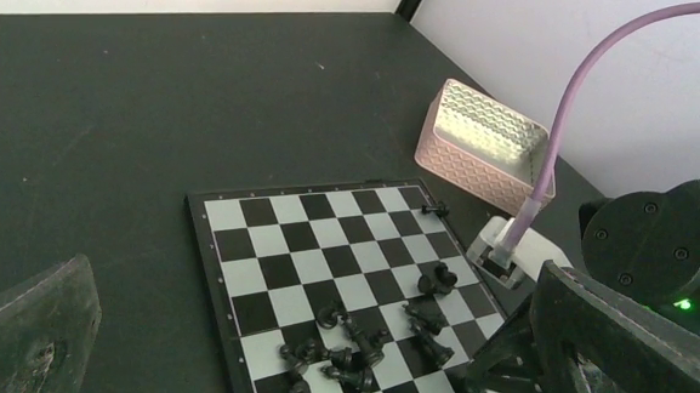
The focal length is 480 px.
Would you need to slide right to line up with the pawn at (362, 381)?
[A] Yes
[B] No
A

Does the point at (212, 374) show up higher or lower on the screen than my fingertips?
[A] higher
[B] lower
B

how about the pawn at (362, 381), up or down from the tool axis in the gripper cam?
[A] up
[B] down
B

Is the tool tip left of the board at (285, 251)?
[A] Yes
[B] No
B

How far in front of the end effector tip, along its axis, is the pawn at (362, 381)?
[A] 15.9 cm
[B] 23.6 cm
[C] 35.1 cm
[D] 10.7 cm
A

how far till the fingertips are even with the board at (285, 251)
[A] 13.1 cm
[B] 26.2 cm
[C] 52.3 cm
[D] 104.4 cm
B

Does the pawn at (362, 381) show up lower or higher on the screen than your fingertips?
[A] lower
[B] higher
A

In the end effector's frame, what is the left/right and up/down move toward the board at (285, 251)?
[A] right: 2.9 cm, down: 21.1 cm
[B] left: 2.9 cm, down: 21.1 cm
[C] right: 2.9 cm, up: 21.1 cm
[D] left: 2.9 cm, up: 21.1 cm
B

